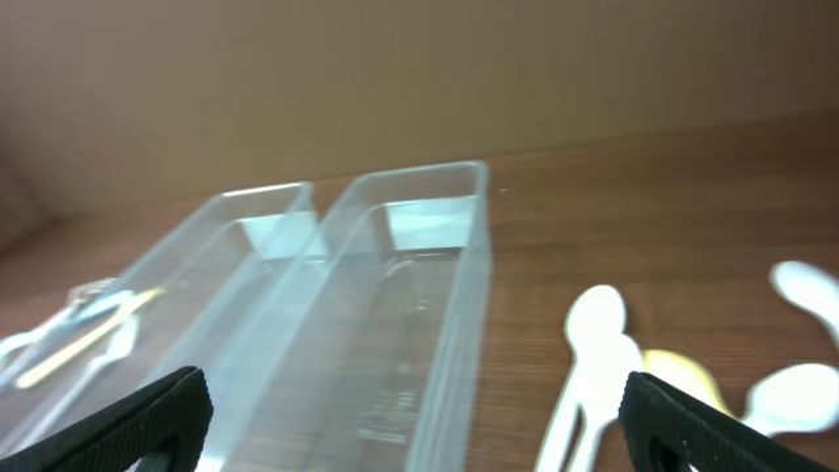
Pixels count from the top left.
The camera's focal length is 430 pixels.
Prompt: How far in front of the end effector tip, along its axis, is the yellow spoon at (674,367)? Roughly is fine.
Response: 6 in

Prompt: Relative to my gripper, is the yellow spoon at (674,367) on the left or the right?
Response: right

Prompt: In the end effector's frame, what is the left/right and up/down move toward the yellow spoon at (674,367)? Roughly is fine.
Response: right by 7 in, down by 5 in

